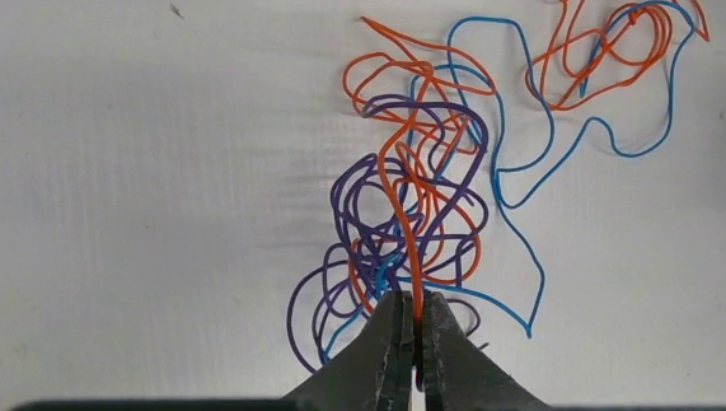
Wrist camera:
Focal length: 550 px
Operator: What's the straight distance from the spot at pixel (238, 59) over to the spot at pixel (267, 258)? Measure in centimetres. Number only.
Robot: 9.2
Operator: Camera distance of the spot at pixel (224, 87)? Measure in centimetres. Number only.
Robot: 25.8
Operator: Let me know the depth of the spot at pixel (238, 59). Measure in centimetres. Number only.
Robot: 25.8
